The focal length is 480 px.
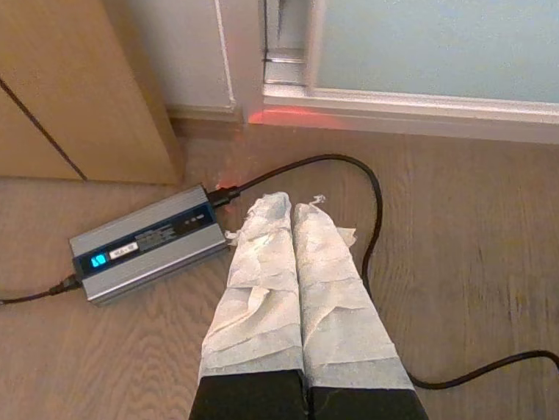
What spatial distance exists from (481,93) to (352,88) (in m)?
0.19

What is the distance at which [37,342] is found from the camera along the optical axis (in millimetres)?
696

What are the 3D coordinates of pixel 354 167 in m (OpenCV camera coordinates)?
(0.122, -0.070, 0.816)

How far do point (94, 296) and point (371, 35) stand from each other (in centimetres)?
52.7

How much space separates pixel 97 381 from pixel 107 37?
0.49 metres

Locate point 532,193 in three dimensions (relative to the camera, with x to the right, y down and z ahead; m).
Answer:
(0.405, -0.025, 0.808)

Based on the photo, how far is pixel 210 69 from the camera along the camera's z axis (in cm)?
69.9

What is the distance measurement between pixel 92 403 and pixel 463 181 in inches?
26.64

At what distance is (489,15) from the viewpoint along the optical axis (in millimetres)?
619

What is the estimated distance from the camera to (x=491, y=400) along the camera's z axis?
687mm

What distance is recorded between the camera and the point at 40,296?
2.270 feet

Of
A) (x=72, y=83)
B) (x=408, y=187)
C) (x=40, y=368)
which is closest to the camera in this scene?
(x=72, y=83)

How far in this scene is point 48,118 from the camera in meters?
0.60

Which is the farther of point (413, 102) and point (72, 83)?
point (413, 102)

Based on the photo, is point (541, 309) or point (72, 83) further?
point (541, 309)

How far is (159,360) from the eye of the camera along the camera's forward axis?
2.272ft

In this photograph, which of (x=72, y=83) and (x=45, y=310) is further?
(x=45, y=310)

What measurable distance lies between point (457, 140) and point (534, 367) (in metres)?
0.37

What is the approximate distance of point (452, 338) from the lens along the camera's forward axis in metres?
0.72

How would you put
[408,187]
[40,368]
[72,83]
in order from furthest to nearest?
[408,187] > [40,368] > [72,83]

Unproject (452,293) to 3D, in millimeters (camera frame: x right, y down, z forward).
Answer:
(259, 127, 742)

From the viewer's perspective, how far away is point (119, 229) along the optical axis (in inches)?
27.91

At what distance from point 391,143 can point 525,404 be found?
0.44 meters
